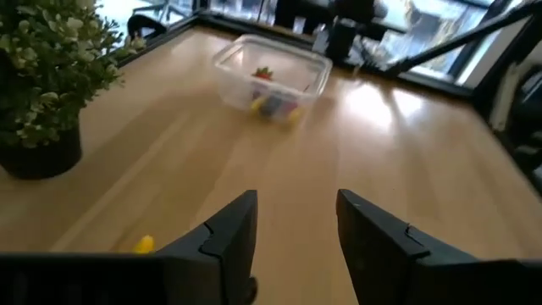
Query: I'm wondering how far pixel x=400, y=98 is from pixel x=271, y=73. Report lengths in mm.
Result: 309 mm
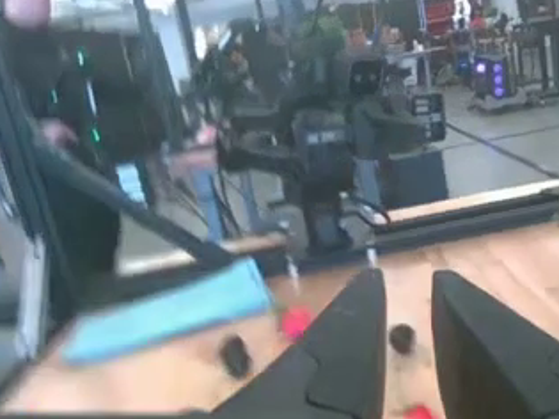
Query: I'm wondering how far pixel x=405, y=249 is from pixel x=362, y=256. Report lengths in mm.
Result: 62 mm
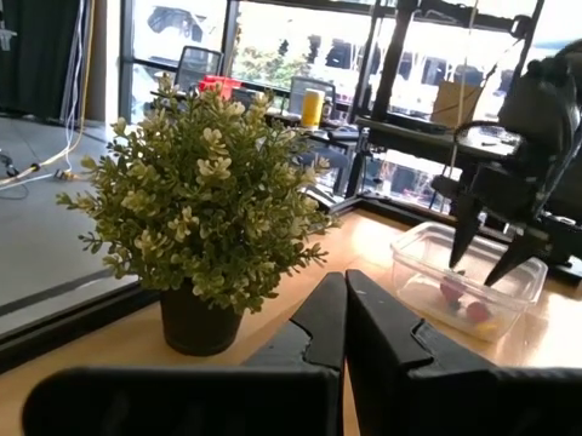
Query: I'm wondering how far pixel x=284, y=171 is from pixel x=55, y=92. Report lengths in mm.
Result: 4432 mm
